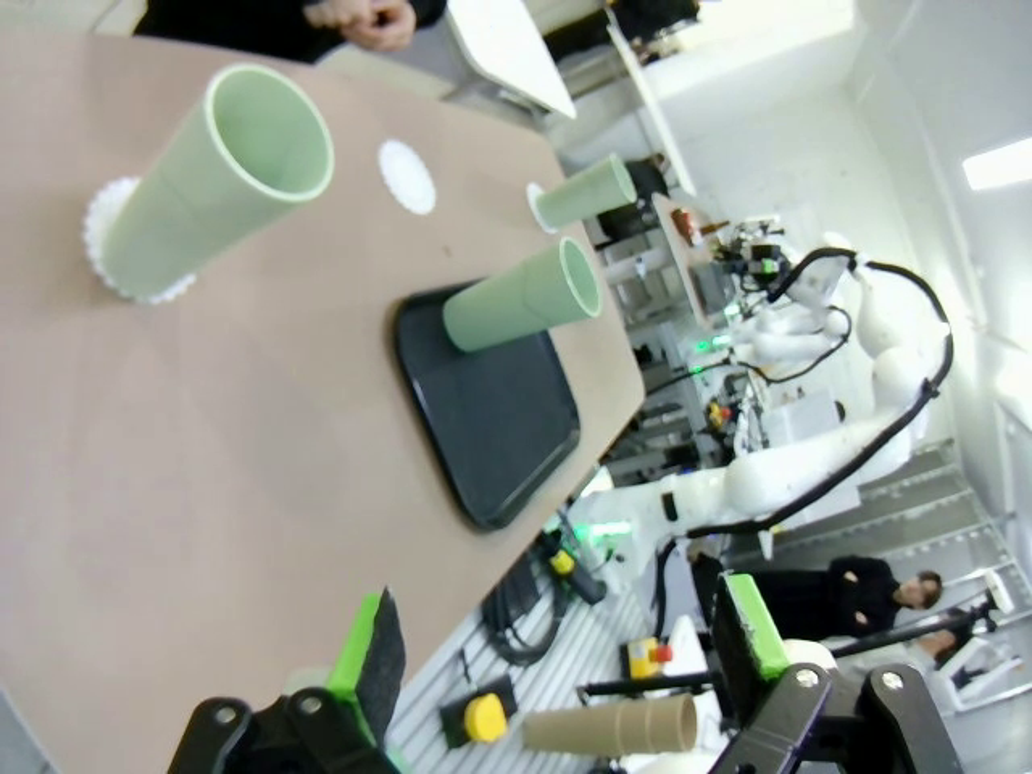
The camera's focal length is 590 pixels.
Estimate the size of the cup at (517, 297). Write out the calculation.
Actual size ≈ 17.5 cm
Endpoints: (444, 322), (593, 272)
Apparent size = √((593 − 444)² + (322 − 272)²) = 157 px
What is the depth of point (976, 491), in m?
3.692
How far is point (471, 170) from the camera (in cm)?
81.6
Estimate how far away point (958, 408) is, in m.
3.905
